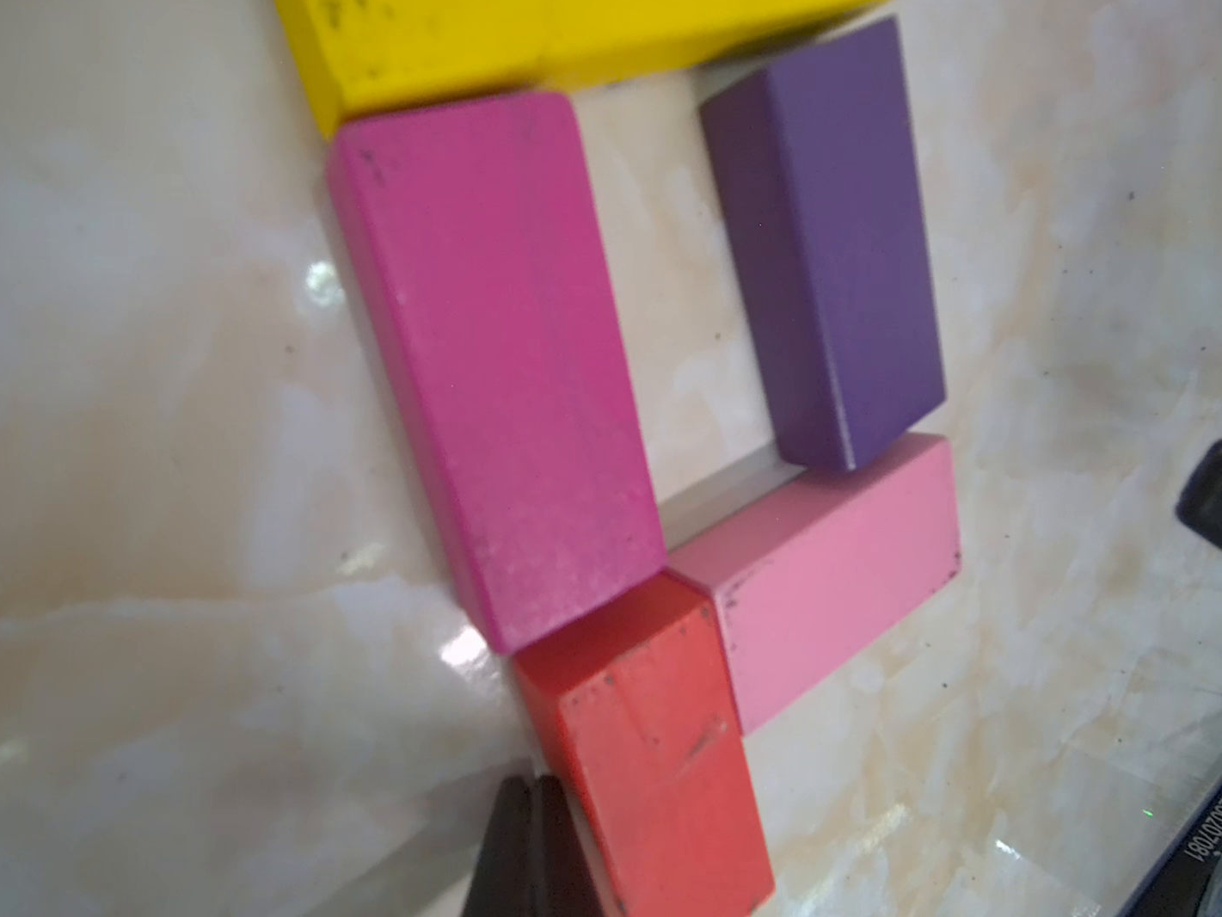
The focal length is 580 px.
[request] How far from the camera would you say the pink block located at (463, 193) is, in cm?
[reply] Around 6.3 centimeters.
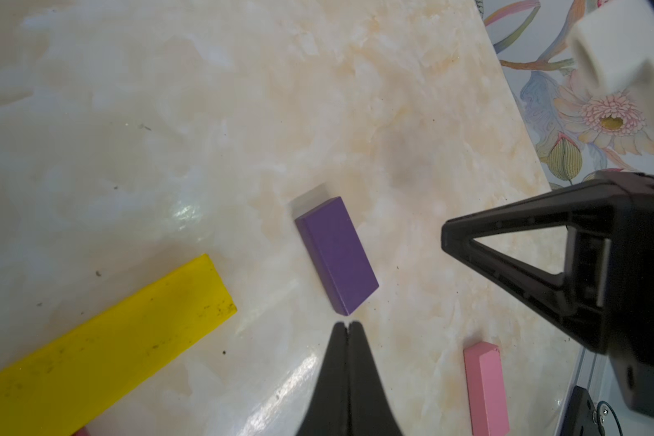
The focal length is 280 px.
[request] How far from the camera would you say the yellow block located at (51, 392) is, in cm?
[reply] Around 9.4 centimeters.
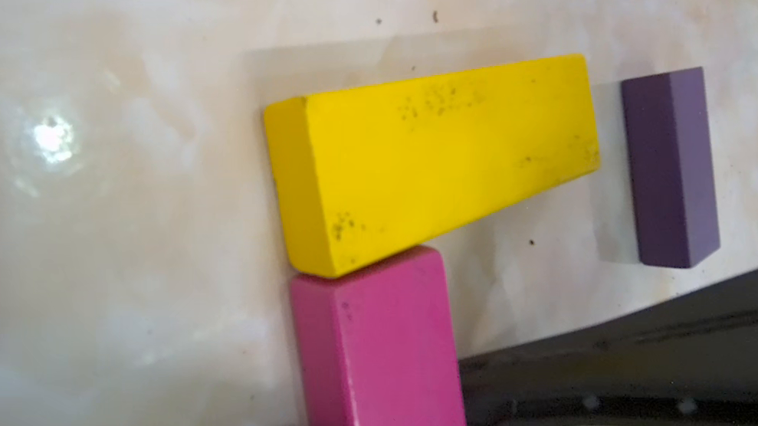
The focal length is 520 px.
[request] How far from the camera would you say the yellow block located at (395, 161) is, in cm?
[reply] Around 9.3 centimeters.
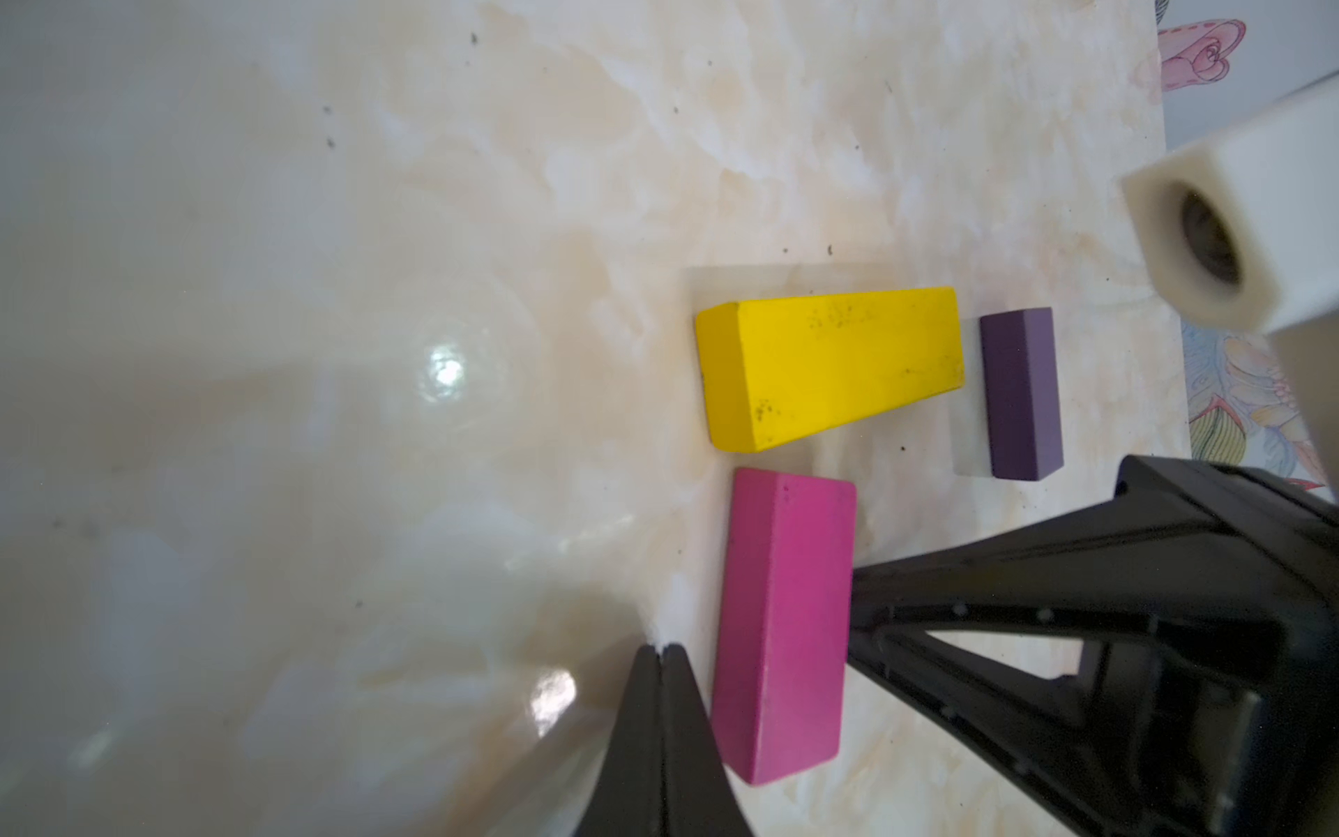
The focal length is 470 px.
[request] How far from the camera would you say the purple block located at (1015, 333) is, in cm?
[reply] Around 17.5 centimeters.
